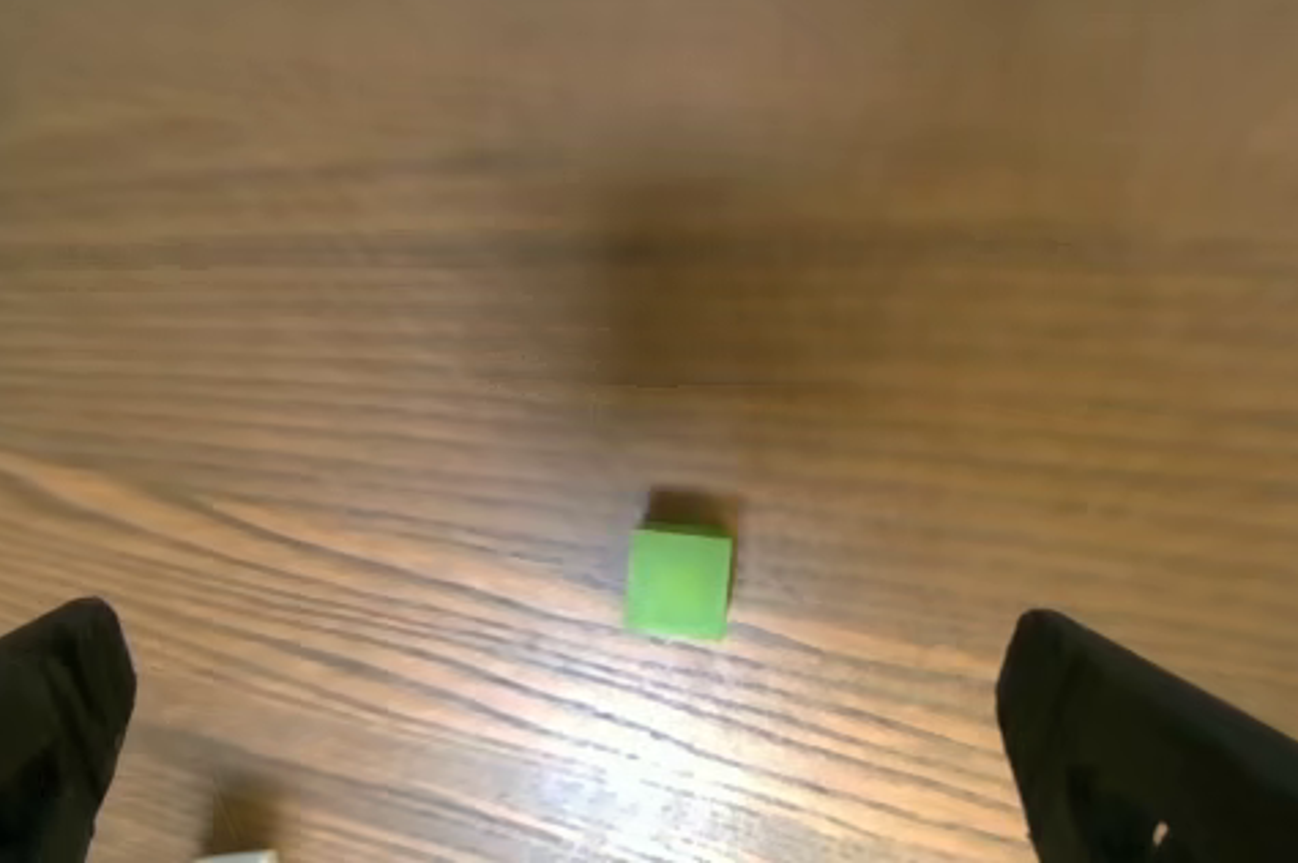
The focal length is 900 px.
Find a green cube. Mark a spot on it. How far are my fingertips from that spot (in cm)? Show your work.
Where the fingertips would meet: at (562, 656), depth ≈ 9.9 cm
Green cube: at (679, 577), depth ≈ 24.1 cm
Ahead = object depth − fingertip depth = 24.1 − 9.9 = 14.2 cm
Right of the fingertips ≈ 3.2 cm
Down from the fingertips ≈ 2.2 cm
Total distance = √(ahead² + right² + down²) = √(14.2² + 3.2² + 2.2²) = 14.7 cm
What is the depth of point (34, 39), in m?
0.320
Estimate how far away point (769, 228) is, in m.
0.269
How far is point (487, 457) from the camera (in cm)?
27.7
